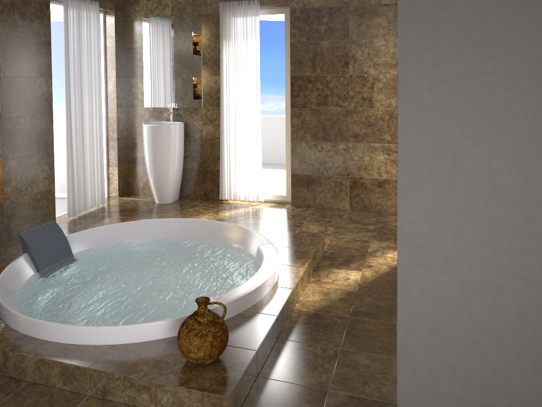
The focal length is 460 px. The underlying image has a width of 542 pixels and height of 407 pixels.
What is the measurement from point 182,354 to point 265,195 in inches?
128

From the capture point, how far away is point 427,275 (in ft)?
3.50

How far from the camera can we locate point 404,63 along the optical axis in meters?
0.96

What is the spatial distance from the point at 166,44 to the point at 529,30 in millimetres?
4885

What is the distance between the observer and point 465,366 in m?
1.09

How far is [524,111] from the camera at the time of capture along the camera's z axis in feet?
3.01

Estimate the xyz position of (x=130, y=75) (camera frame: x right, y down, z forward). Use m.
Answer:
(-1.71, -1.52, 5.43)

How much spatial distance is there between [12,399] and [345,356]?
153cm

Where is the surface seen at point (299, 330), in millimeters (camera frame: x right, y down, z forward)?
(157, 678, 2790)

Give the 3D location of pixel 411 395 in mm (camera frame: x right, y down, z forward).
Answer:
(309, 411, 1147)

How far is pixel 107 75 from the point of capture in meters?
5.30

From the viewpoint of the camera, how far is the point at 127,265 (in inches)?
136

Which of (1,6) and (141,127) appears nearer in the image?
(1,6)

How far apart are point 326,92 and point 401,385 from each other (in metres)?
3.96

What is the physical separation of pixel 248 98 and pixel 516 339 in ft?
14.1

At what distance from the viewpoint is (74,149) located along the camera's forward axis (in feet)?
15.6

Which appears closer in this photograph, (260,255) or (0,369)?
(0,369)

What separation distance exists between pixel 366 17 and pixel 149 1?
2552mm

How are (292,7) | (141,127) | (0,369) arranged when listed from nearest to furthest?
(0,369) → (292,7) → (141,127)

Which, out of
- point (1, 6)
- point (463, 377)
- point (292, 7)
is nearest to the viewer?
point (463, 377)

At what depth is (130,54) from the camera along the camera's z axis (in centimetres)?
536

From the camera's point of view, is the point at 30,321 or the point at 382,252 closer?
the point at 30,321

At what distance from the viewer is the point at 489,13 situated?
0.89 m
